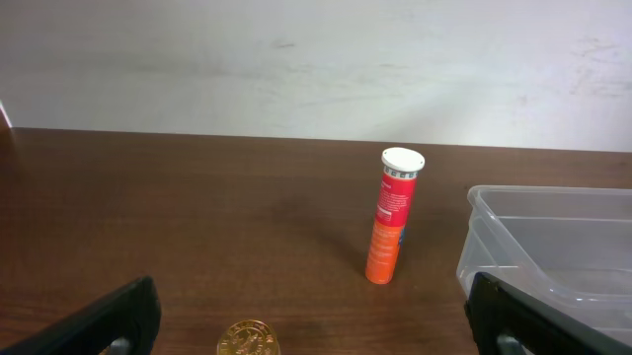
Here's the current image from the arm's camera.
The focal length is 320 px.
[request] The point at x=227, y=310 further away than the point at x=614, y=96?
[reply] no
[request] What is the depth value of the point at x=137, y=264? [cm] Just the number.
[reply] 32.7
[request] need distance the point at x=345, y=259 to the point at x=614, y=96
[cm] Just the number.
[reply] 63.4
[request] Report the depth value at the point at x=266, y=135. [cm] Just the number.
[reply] 62.6
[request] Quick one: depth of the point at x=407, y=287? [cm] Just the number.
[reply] 31.7
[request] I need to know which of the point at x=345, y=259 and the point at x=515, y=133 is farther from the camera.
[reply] point at x=515, y=133
